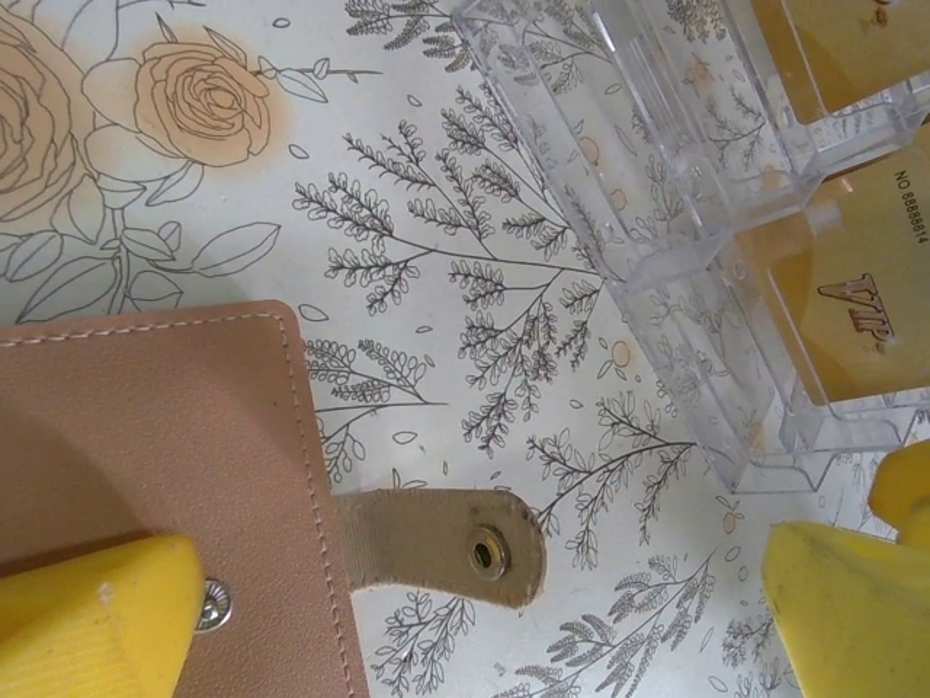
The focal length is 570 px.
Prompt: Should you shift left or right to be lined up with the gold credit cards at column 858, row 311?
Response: Right, I think.

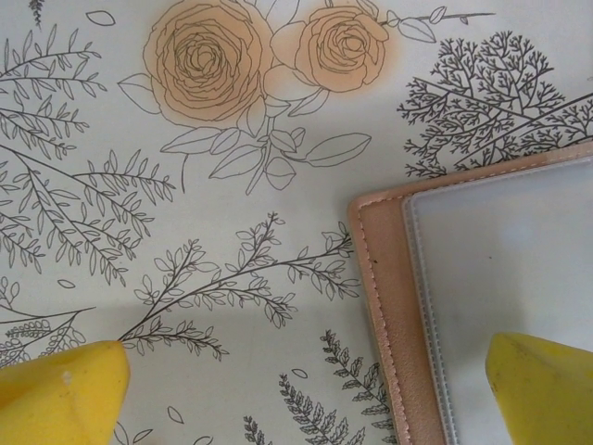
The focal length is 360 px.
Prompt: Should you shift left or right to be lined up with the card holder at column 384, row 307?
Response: Right, I think.

